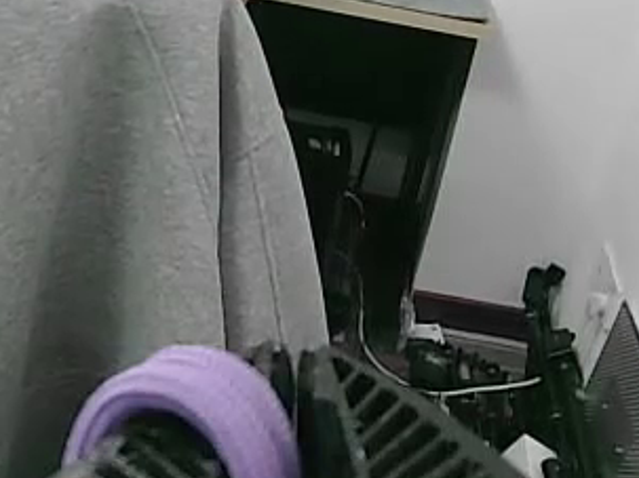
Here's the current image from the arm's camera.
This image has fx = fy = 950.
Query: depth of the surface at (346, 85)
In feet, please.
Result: 5.6 feet.
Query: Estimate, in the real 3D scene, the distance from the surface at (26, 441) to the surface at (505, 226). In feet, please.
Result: 4.0 feet.
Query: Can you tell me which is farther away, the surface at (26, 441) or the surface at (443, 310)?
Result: The surface at (443, 310).
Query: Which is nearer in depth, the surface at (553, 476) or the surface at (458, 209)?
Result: The surface at (553, 476).
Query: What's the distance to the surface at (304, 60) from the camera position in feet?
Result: 5.5 feet.
